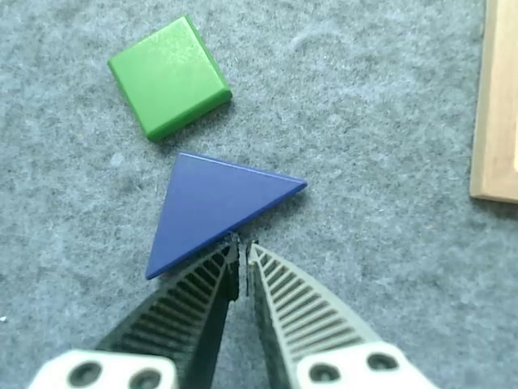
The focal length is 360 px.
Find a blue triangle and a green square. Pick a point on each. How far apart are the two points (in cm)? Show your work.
Blue triangle: pixel (212, 207), depth ≈ 12.7 cm
Green square: pixel (168, 74), depth ≈ 13.4 cm
Difference in the image plane ≈ 5.1 cm
Depth difference = 13.4 − 12.7 = 0.7 cm
Total distance = √(difference in the image plane² + depth difference²) = √(5.1² + 0.7²) = 5.1 cm
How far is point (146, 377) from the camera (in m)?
0.070
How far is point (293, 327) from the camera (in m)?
0.085
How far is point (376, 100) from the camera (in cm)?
13.5
